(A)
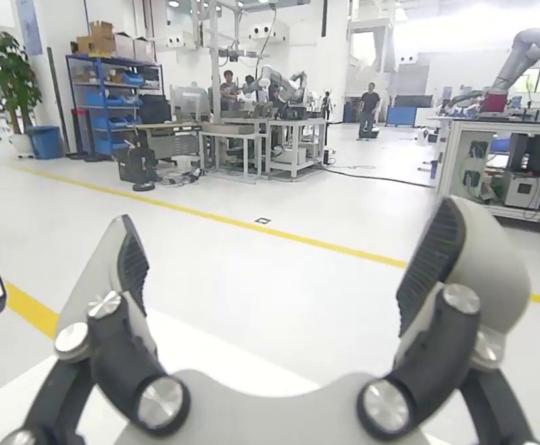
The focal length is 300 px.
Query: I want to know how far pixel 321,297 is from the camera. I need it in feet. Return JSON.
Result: {"estimate_ft": 5.7}
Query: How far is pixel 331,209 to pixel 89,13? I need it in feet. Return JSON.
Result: {"estimate_ft": 16.6}
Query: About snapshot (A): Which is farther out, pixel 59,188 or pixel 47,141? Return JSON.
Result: {"estimate": "pixel 47,141"}
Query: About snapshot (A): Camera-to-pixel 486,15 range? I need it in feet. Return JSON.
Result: {"estimate_ft": 20.6}
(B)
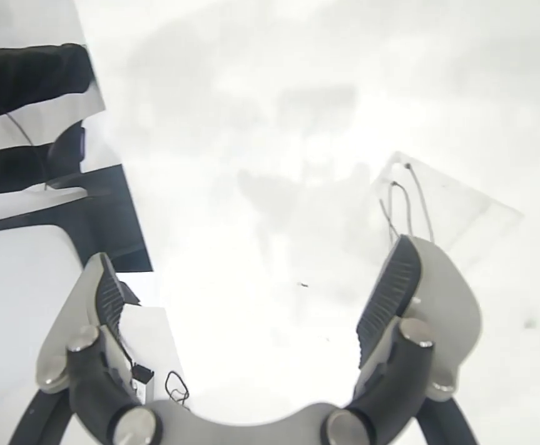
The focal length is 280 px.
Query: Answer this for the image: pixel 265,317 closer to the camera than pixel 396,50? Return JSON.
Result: {"estimate": false}
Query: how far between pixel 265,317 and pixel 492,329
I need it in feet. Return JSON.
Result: {"estimate_ft": 0.7}
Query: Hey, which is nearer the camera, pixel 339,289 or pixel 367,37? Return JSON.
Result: {"estimate": "pixel 367,37"}
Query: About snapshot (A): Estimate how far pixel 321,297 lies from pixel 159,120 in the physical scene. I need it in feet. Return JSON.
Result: {"estimate_ft": 12.8}
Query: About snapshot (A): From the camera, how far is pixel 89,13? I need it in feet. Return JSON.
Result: {"estimate_ft": 15.0}
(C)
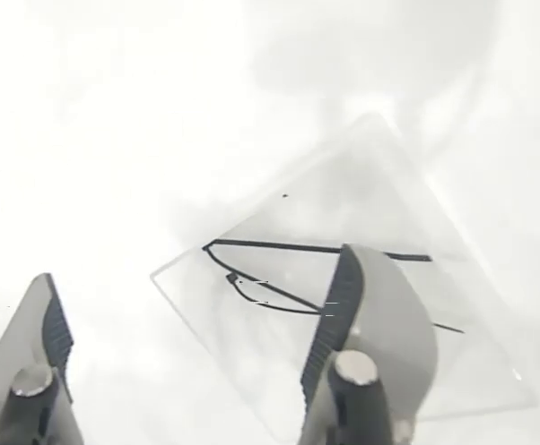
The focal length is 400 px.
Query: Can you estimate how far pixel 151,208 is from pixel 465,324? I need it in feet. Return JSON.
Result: {"estimate_ft": 0.5}
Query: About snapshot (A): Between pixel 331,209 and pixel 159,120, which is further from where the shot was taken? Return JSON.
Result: {"estimate": "pixel 159,120"}
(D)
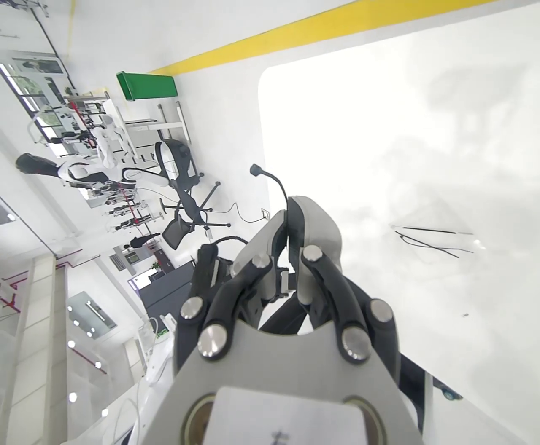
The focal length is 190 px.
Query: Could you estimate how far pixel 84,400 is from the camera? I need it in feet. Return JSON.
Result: {"estimate_ft": 14.5}
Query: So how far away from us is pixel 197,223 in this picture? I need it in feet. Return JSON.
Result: {"estimate_ft": 7.9}
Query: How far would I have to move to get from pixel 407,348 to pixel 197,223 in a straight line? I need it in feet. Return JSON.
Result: {"estimate_ft": 8.1}
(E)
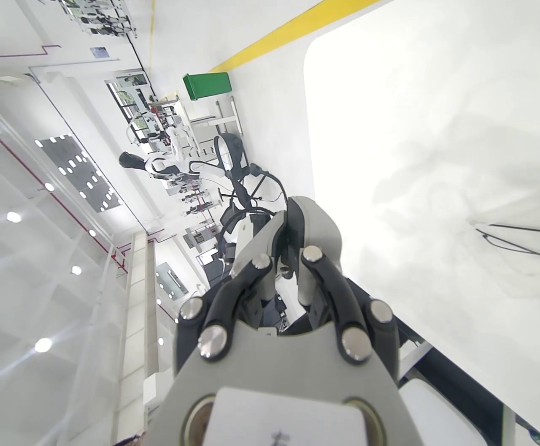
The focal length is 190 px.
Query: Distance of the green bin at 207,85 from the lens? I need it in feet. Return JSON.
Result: {"estimate_ft": 7.0}
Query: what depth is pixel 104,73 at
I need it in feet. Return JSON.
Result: {"estimate_ft": 18.5}
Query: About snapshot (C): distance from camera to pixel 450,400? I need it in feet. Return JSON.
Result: {"estimate_ft": 0.6}
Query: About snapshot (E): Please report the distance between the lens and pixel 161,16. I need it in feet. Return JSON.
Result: {"estimate_ft": 11.6}
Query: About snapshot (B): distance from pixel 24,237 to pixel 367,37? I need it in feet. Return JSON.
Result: {"estimate_ft": 1.5}
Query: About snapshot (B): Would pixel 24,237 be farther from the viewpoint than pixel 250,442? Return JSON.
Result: {"estimate": true}
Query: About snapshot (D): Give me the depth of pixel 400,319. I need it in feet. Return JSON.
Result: {"estimate_ft": 1.3}
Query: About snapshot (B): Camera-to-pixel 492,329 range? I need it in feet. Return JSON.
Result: {"estimate_ft": 0.9}
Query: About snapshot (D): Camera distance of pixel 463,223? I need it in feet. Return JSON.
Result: {"estimate_ft": 0.9}
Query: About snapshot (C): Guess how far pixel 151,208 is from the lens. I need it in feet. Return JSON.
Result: {"estimate_ft": 0.6}
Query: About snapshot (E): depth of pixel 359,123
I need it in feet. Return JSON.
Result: {"estimate_ft": 1.1}
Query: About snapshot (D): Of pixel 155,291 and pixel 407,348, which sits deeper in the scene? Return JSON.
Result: {"estimate": "pixel 155,291"}
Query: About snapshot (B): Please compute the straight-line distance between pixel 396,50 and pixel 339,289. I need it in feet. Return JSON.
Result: {"estimate_ft": 0.7}
